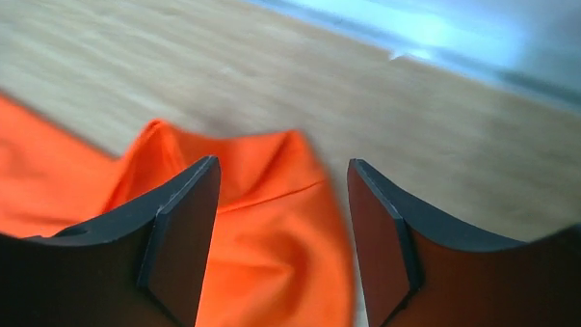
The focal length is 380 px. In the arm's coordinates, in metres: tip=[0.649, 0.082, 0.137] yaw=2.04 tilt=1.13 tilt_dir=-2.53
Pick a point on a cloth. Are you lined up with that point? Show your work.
Cloth: pixel (277, 292)
Going straight down, the gripper lands at: (333, 185)
Error right in the image ≈ -0.035 m
Error up in the image ≈ -0.066 m
Image right, in the arm's axes = (cos(yaw), sin(yaw)) = (cos(2.04), sin(2.04)) = (-0.452, 0.892)
Image up, in the arm's axes = (-sin(yaw), cos(yaw)) = (-0.892, -0.452)
Move = error right × image right + error up × image up = -0.035 × (-0.452, 0.892) + (-0.066) × (-0.892, -0.452) = (0.075, -0.001) m
Target = tip + move = (0.649, 0.082) + (0.075, -0.001) = (0.724, 0.081) m
Length of the move = √(0.075² + (-0.001)²) = 0.075 m
Lined up (within 0.02 m)? 0.075 ≥ 0.02, so no
